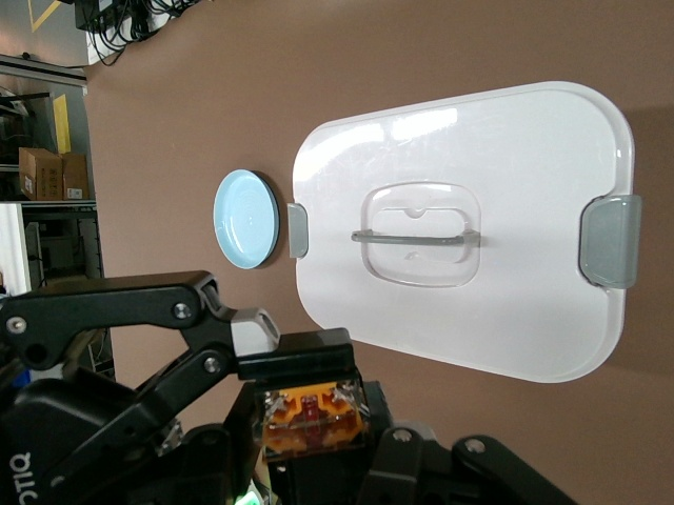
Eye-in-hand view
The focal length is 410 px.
**Question:** Straight-line distance, the orange switch near (313, 411) to point (612, 406)?
Options: 28.2 cm | 44.4 cm | 69.9 cm | 110.0 cm
**Answer:** 44.4 cm

**Question:** Measure how far point (114, 237) and point (535, 203) are from each other.
Options: 502.0 cm | 245.6 cm | 120.2 cm
**Answer:** 120.2 cm

**Question:** how far between point (611, 447) and point (124, 431)
Options: 31.3 cm | 49.7 cm
**Answer:** 49.7 cm

**Question:** How much extra depth does point (317, 54) have over the orange switch near (313, 411)?
Options: 107.0 cm | 23.7 cm | 50.4 cm
**Answer:** 50.4 cm

**Question:** So how far away from us is point (535, 203) in this picture?
Options: 58.3 cm | 31.6 cm | 107.7 cm
**Answer:** 31.6 cm

